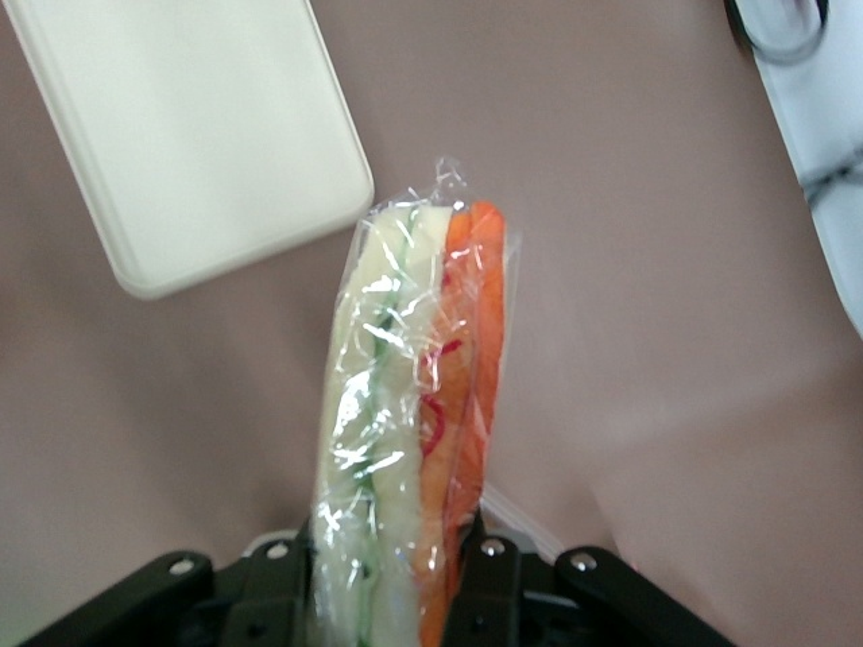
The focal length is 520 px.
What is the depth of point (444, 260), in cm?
16.0
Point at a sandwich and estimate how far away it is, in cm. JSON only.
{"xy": [405, 433], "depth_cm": 13.5}
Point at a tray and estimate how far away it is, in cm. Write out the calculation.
Location: (189, 120)
Endpoints: (66, 155), (328, 55)
Apparent size = √((328 − 66)² + (155 − 55)²) = 280 px
Real size ≈ 27.0 cm
Distance = focal length × real size / apparent size = 520 × 27.0 / 280 = 50.1 cm
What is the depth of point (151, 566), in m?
0.102
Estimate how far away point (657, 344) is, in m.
0.502
